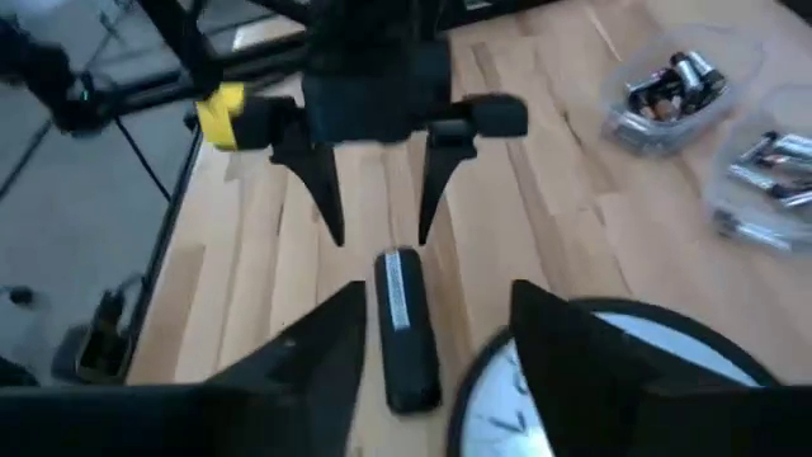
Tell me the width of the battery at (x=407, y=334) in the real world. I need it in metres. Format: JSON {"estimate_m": 0.040}
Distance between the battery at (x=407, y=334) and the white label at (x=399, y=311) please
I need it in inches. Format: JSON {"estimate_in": 0.8}
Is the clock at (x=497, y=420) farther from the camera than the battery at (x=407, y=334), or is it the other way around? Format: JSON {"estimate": "battery"}
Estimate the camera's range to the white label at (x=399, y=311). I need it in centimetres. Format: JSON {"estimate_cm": 32.6}
